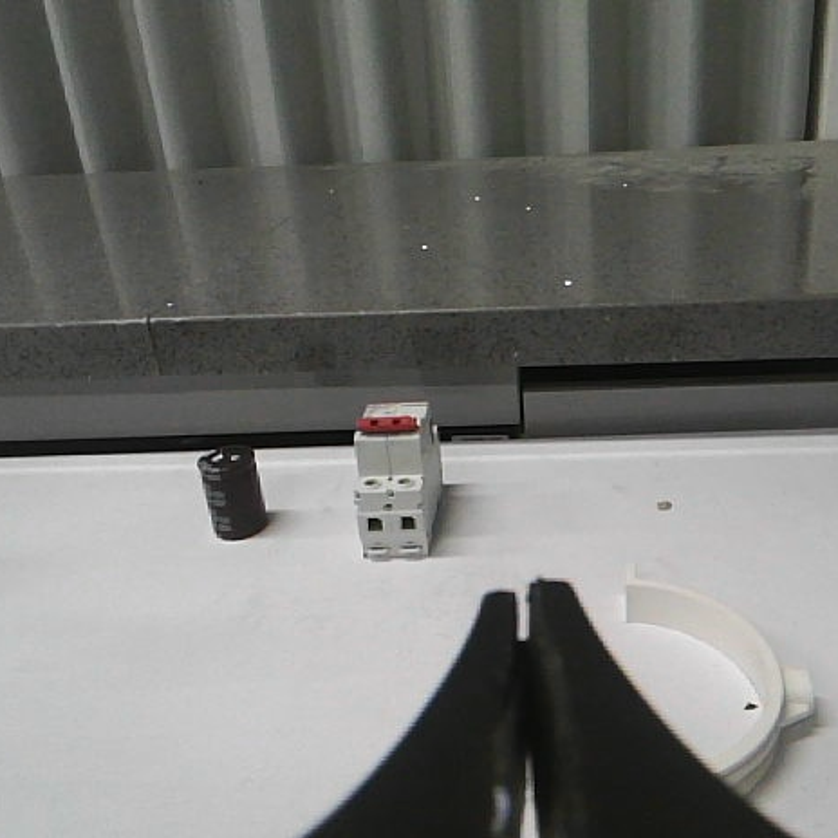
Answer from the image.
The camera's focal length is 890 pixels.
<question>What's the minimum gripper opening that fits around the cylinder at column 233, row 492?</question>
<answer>29 millimetres.</answer>
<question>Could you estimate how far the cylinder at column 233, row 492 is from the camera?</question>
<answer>489 millimetres.</answer>
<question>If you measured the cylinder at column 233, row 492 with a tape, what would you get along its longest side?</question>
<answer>53 millimetres.</answer>
